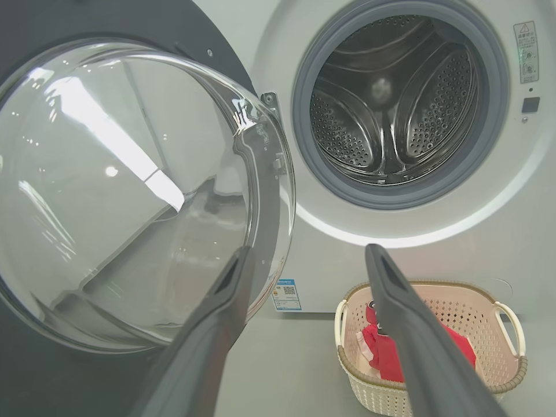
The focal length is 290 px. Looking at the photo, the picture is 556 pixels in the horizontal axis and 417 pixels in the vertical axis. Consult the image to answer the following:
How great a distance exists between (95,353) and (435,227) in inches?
19.63

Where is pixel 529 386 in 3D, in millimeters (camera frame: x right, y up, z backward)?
(426, -303, -434)

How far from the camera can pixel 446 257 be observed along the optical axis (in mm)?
496

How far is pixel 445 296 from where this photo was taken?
511mm

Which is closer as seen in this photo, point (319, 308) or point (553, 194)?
point (553, 194)

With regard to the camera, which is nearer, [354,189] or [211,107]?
[211,107]

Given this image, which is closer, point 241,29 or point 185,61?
point 185,61

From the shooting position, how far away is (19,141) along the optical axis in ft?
0.576

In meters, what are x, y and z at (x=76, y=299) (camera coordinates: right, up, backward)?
(-0.135, -0.062, -0.203)

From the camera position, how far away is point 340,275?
58.2 cm

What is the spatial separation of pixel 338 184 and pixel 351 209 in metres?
0.056

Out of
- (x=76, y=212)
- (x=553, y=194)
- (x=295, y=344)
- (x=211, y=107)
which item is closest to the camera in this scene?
(x=76, y=212)

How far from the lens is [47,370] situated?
0.202 metres

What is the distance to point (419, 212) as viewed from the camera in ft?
1.589

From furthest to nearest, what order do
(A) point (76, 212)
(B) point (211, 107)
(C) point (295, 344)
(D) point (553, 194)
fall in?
1. (C) point (295, 344)
2. (D) point (553, 194)
3. (B) point (211, 107)
4. (A) point (76, 212)

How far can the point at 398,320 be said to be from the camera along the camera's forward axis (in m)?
0.072

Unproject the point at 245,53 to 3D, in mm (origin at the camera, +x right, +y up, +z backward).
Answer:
(-46, 224, -414)

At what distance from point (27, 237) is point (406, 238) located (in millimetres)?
510

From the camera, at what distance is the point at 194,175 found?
25.9 centimetres

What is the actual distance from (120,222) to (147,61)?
0.124 metres

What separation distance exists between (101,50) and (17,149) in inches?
3.57

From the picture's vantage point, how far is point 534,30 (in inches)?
12.33

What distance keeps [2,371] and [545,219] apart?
2.129 feet
